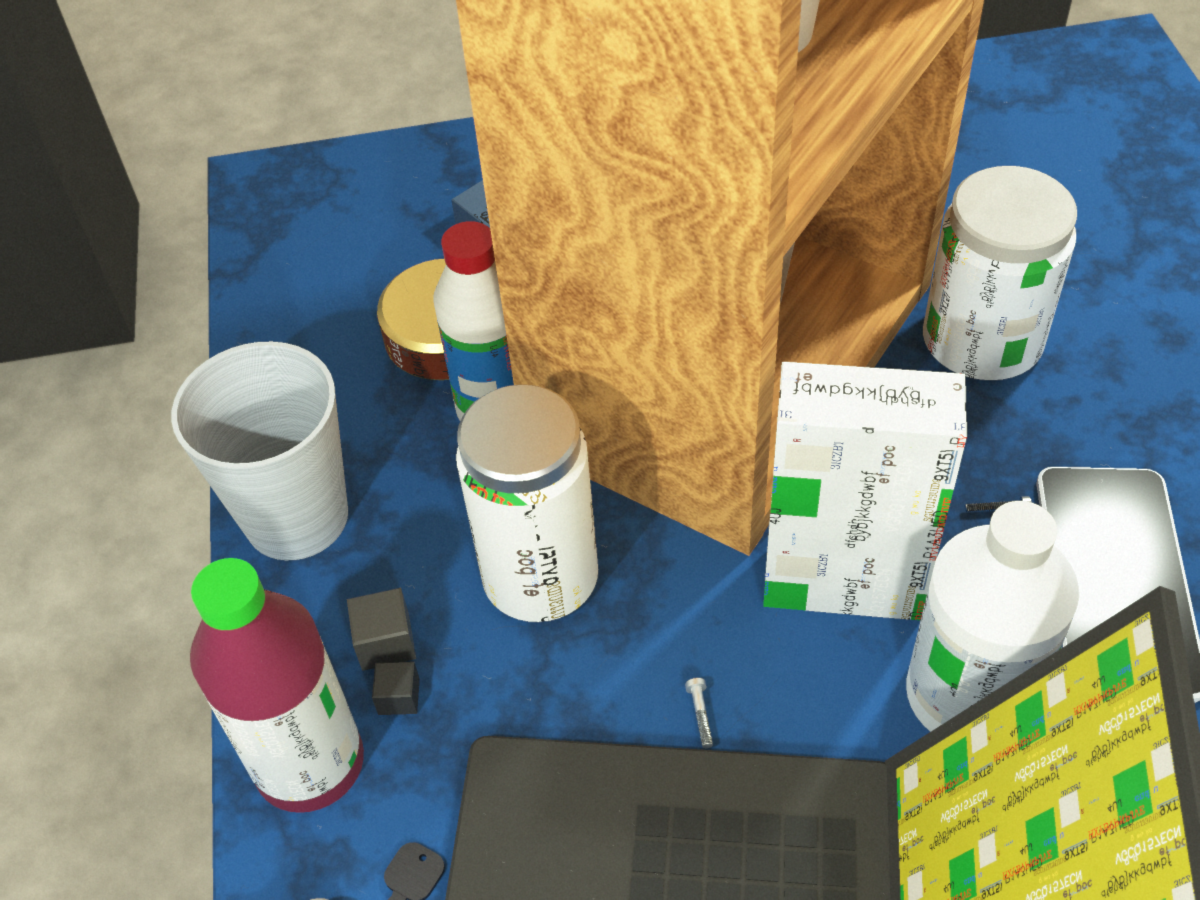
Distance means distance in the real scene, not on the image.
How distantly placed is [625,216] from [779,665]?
274 mm

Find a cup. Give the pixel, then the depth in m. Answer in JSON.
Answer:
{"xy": [261, 424], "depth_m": 0.858}

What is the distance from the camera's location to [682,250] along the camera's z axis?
2.231 ft

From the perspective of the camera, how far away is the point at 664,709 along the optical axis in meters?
0.787

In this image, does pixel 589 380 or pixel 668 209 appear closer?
pixel 668 209

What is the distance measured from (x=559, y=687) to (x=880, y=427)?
24.2cm

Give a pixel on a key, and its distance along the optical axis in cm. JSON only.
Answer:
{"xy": [413, 872], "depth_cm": 73.4}

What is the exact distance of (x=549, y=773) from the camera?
2.474 feet

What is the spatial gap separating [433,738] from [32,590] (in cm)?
123.6

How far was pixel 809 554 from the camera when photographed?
2.540ft

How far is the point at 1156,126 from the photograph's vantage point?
3.472ft

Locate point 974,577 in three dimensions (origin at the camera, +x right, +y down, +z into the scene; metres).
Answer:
(0.178, 0.060, 0.678)

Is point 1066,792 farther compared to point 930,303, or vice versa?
point 930,303

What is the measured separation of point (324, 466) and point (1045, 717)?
15.98 inches

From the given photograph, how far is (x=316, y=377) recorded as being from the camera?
81.8 cm

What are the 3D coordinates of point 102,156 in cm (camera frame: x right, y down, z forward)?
(-72.7, -42.9, 209.0)

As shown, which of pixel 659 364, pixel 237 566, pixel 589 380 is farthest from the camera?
pixel 589 380

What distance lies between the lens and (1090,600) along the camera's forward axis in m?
0.806

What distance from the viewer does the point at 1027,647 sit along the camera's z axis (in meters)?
0.678
